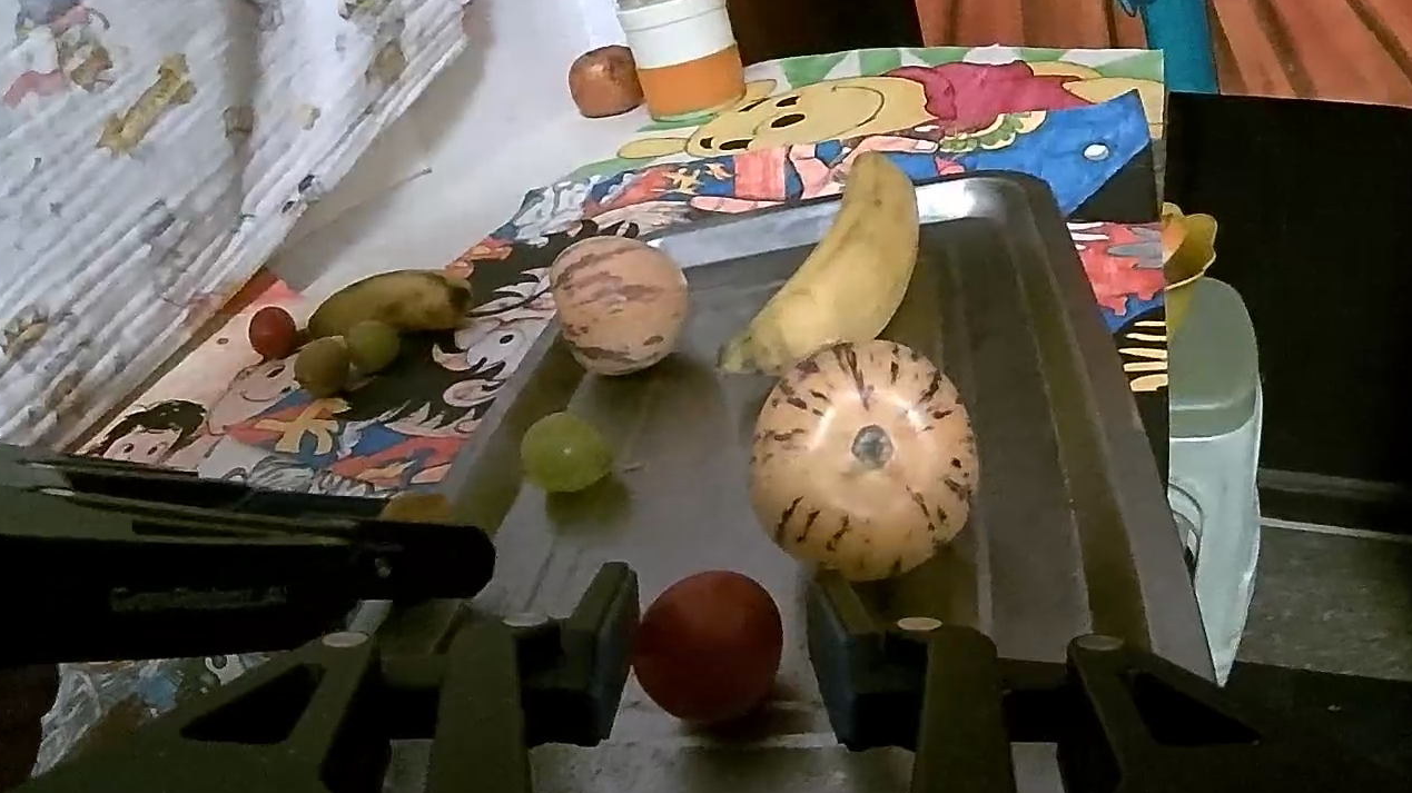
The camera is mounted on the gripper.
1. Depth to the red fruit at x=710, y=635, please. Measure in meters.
0.135
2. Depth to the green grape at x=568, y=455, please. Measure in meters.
0.249
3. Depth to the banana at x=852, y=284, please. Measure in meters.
0.268
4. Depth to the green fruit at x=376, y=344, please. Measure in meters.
0.365
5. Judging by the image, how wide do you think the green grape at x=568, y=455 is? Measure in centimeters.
2.7
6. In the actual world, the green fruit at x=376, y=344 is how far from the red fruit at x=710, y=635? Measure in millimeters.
286
